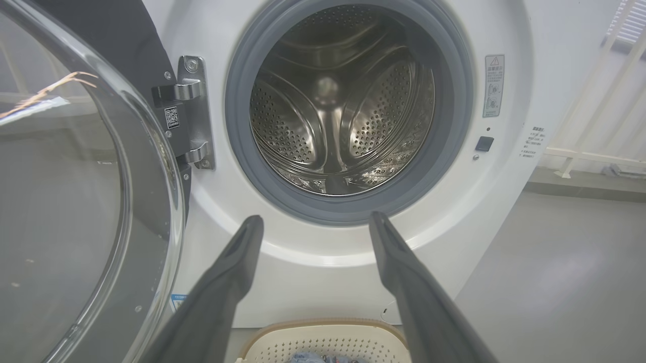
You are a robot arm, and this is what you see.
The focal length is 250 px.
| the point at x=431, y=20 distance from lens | 10.2 inches |
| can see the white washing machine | yes |
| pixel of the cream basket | x=323, y=338 |
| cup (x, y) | cup not visible |
